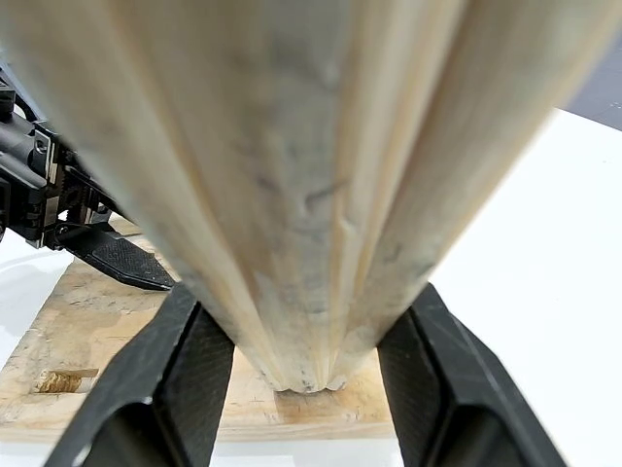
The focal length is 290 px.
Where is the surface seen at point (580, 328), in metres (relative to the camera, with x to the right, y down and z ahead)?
(0.137, 0.038, 0.148)

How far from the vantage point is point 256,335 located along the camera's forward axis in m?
0.071

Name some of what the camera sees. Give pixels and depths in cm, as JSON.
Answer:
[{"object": "leg", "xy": [311, 145], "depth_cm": 4.2}]

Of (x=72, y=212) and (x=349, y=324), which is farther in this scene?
(x=72, y=212)

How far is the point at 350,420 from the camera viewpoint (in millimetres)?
109

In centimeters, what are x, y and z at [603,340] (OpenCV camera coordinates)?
(14.4, 4.3, 14.2)

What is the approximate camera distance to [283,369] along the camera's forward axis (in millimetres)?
87

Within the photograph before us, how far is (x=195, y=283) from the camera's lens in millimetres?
60

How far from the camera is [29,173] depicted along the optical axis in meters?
0.141

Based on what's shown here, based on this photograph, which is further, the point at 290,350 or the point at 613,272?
the point at 613,272

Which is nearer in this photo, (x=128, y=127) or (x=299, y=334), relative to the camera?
(x=128, y=127)

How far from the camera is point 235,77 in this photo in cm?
3.7

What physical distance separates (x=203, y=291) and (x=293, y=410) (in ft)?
0.243

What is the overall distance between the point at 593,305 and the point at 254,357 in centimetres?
18.0

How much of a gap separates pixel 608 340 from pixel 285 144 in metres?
0.189

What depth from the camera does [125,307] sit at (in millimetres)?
159

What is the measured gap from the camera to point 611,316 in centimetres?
14.8

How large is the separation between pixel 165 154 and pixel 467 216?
1.96 inches
